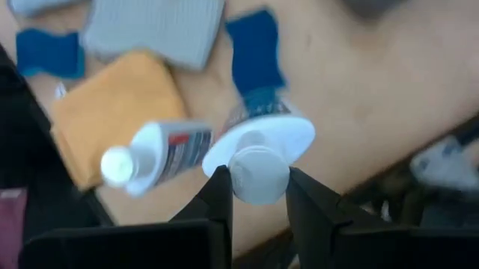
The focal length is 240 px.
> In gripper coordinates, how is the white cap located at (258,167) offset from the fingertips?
0.3 centimetres to the left, 0.9 centimetres up, 0.7 centimetres back
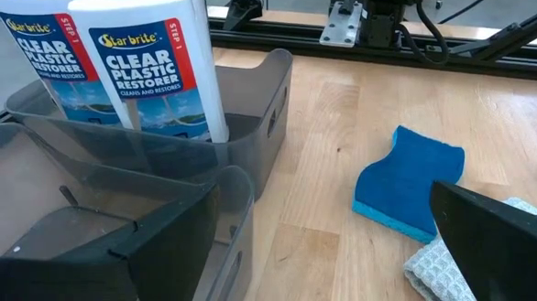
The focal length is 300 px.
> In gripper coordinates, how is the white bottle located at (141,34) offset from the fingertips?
9.8 centimetres to the left, 5.5 centimetres up, 8.0 centimetres forward
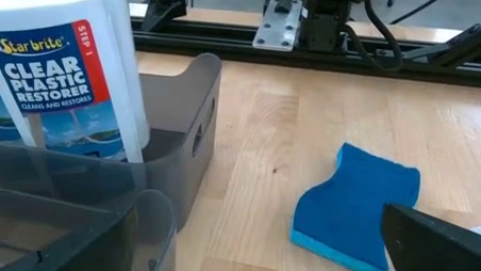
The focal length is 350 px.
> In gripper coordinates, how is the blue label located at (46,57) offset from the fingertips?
10.1 centimetres to the left, 4.3 centimetres up, 8.3 centimetres forward
